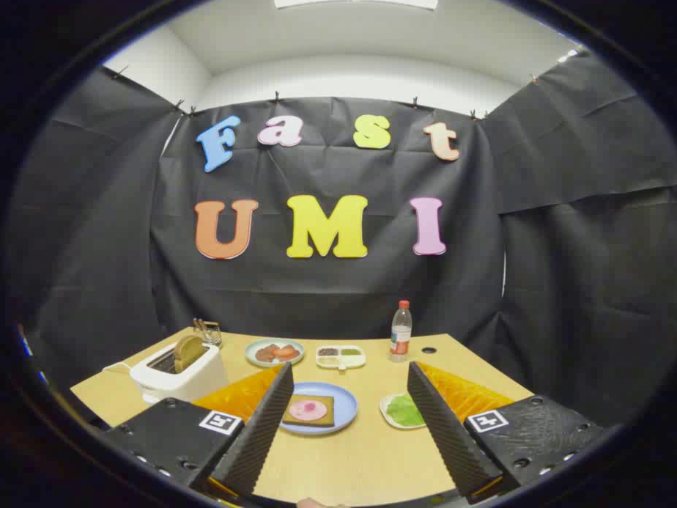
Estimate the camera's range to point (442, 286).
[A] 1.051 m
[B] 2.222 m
A
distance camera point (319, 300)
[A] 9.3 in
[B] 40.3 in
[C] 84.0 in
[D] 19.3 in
B
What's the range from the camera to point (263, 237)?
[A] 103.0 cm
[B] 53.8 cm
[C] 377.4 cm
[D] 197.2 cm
A
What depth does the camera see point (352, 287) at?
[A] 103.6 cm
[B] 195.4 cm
A
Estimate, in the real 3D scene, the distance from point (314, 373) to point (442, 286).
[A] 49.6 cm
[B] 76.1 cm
B
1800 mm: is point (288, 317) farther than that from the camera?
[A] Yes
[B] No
B
